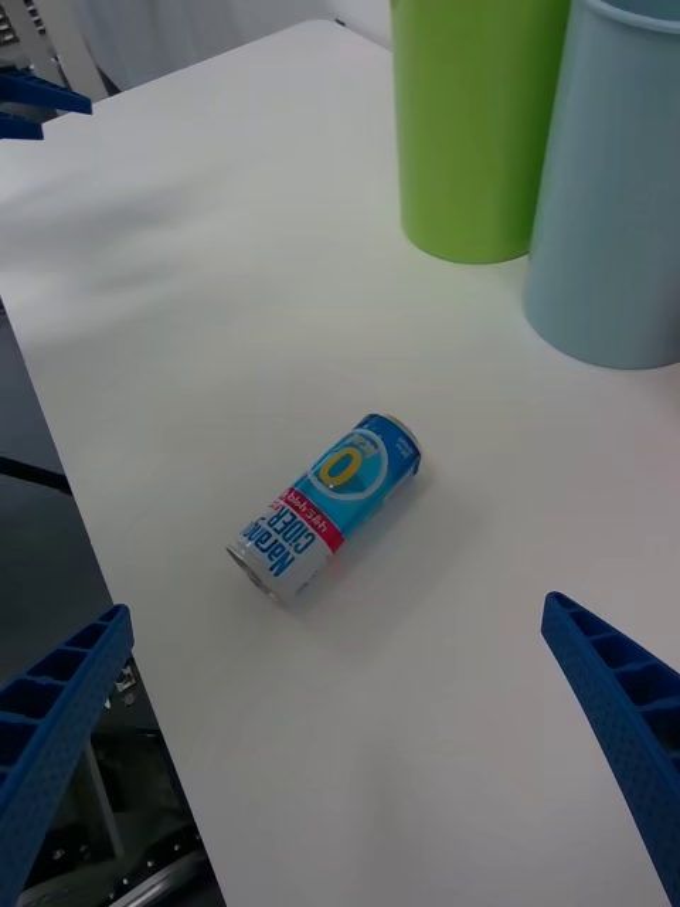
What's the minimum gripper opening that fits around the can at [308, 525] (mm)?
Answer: 47mm.
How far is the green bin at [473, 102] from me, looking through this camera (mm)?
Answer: 394mm.
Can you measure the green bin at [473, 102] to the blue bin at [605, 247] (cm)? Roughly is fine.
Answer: 15cm.
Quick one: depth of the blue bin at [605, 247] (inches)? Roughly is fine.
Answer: 14in.
